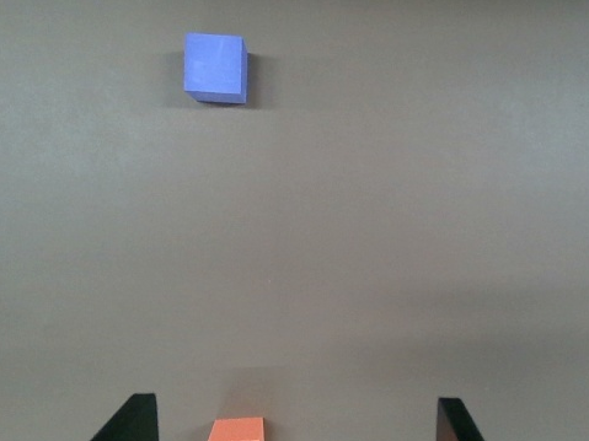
camera to pixel (177, 91) distance pls
[m] Just the number. 0.572
camera to pixel (180, 210) distance pls
[m] Just the number. 0.582
camera to pixel (203, 294) distance pls
[m] Just the number. 0.589
camera to pixel (530, 280) distance pls
[m] Just the number. 0.590
